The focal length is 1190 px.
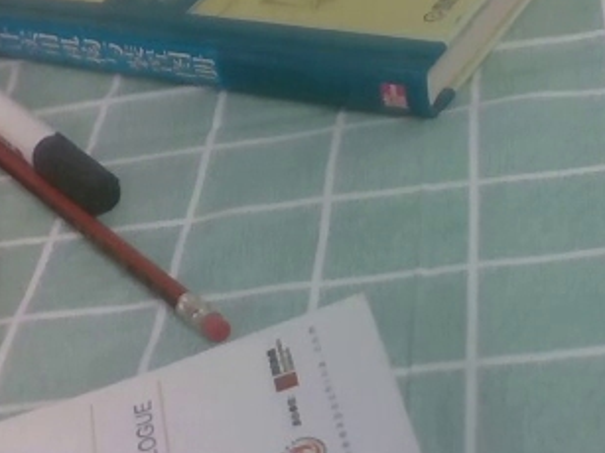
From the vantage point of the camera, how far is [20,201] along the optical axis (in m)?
0.412

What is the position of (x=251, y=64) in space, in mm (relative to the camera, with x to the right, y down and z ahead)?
(-17, -56, 420)

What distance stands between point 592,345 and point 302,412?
7.8 cm

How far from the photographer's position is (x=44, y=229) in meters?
0.397

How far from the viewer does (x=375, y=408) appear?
27.3 centimetres

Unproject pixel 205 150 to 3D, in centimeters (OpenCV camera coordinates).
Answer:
(-3.2, -2.6, 40.9)

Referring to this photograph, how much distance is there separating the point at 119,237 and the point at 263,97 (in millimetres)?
81

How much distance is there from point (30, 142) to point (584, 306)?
0.668ft

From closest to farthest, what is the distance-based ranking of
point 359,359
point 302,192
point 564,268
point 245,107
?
point 359,359 → point 564,268 → point 302,192 → point 245,107

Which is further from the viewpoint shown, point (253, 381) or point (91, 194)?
point (91, 194)

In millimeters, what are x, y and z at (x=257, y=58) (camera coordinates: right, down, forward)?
(-15, -58, 417)

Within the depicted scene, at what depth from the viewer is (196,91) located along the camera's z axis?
0.442m

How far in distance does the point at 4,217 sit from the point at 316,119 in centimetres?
10.8

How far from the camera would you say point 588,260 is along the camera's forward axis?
32.3 centimetres

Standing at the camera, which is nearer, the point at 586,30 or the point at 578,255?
the point at 578,255

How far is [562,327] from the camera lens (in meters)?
0.305

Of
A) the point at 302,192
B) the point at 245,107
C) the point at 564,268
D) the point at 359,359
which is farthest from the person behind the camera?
the point at 245,107

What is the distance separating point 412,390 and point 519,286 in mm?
45

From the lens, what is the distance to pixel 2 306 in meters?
0.372

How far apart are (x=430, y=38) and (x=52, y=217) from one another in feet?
0.450

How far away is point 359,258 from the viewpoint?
34.7cm

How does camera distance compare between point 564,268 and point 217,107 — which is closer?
point 564,268

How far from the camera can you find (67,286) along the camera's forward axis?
1.218 feet
